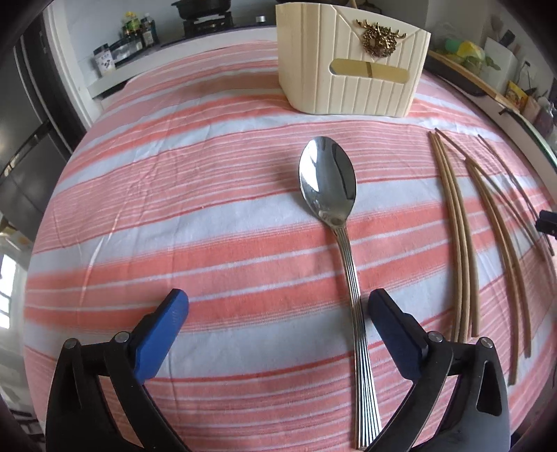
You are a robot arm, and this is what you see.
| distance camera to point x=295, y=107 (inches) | 8.2 |
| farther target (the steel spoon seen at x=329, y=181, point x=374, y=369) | steel spoon seen at x=329, y=181 |
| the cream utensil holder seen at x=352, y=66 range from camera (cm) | 15.4 |
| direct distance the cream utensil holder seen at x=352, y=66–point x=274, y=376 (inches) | 9.9 |
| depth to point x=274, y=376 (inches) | 3.5 |
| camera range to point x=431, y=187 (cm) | 15.0 |
